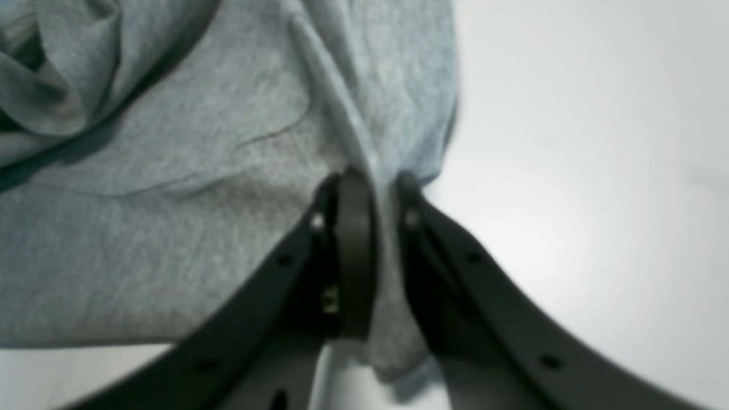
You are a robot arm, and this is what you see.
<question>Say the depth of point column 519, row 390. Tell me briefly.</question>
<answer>In camera coordinates, point column 519, row 390 has a depth of 54 mm.</answer>
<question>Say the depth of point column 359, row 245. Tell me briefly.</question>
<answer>In camera coordinates, point column 359, row 245 has a depth of 92 mm.</answer>
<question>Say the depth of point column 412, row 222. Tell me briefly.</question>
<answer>In camera coordinates, point column 412, row 222 has a depth of 93 mm.</answer>
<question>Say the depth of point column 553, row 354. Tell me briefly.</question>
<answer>In camera coordinates, point column 553, row 354 has a depth of 57 mm.</answer>
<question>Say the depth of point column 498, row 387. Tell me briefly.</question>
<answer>In camera coordinates, point column 498, row 387 has a depth of 60 mm.</answer>
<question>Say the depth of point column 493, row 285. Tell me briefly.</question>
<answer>In camera coordinates, point column 493, row 285 has a depth of 72 mm.</answer>
